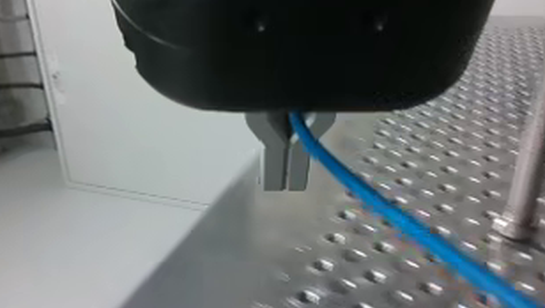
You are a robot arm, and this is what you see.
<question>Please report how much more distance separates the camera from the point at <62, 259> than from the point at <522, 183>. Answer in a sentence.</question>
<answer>The distance from the camera to the point at <62, 259> exceeds that to the point at <522, 183> by 110.9 cm.</answer>
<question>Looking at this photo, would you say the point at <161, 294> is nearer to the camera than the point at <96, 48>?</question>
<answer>Yes.</answer>
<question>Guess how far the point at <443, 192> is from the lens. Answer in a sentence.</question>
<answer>The camera is separated from the point at <443, 192> by 26.5 cm.</answer>
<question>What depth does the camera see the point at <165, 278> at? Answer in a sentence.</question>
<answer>The camera's distance to the point at <165, 278> comes out to 20.5 cm.</answer>
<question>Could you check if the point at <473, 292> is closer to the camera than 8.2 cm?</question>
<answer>No.</answer>
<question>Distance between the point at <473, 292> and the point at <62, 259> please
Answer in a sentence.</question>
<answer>A straight line from the point at <473, 292> to the point at <62, 259> would be 129.7 cm long.</answer>
